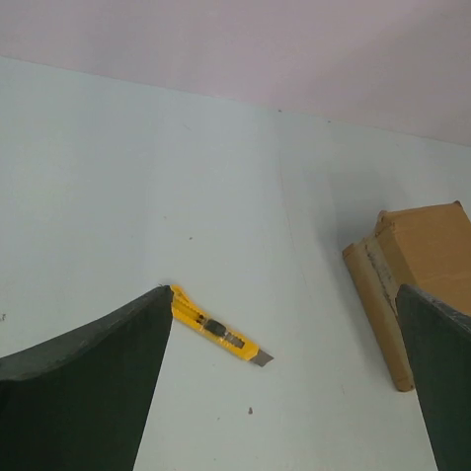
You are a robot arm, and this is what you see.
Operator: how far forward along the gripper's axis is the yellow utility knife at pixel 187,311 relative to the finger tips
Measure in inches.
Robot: 6 inches
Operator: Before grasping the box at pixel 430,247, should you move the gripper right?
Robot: Yes
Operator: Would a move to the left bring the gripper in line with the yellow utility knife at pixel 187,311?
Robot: Yes
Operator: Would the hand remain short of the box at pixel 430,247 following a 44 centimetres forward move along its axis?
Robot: No
